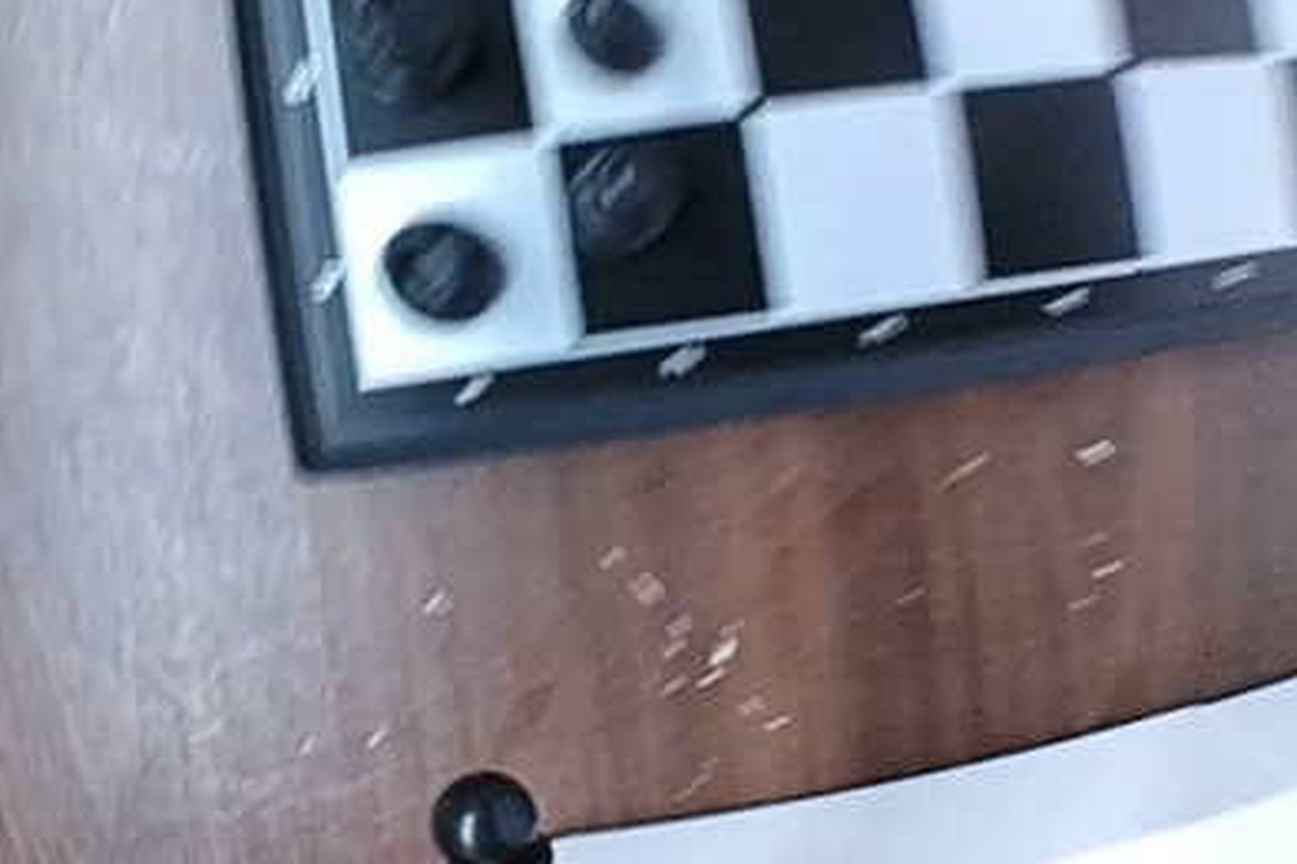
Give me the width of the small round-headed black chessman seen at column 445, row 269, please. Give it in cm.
about 1.7 cm
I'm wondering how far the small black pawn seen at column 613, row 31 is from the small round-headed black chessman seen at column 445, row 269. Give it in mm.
about 44 mm
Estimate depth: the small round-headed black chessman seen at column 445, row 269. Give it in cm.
about 16.8 cm
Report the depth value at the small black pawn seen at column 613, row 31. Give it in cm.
about 16.4 cm
